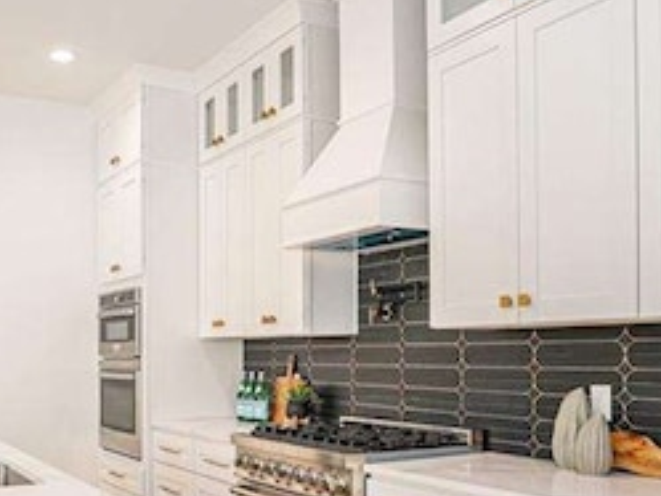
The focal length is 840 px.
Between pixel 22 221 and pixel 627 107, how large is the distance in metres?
4.02

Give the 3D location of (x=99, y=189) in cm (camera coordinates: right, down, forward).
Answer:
(-154, -38, 550)

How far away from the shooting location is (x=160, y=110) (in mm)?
4914

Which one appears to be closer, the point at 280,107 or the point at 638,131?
the point at 638,131

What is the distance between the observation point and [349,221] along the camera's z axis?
11.1 ft

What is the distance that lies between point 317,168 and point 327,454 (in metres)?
1.26

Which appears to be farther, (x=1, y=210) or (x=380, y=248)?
(x=1, y=210)

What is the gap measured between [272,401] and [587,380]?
2.06 m

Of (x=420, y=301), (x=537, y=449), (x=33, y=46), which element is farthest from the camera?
(x=33, y=46)

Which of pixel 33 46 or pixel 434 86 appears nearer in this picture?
pixel 434 86

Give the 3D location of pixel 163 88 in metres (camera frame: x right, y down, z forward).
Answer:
(-0.99, -0.92, 4.93)

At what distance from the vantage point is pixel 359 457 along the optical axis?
3.00 meters

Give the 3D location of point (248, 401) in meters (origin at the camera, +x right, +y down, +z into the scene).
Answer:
(-0.47, 0.88, 4.65)

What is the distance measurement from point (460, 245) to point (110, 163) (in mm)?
2982

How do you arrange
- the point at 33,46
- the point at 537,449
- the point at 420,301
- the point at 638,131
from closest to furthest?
the point at 638,131
the point at 537,449
the point at 420,301
the point at 33,46

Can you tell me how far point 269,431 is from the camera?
369cm

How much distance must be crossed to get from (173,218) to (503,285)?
97.9 inches

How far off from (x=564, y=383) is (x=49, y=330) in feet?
11.6

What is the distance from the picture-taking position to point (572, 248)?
8.79 feet

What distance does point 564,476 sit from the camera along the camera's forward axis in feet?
8.87

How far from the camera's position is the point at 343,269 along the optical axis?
4138mm

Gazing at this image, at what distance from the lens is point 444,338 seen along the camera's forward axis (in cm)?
362

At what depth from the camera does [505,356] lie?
10.9 ft
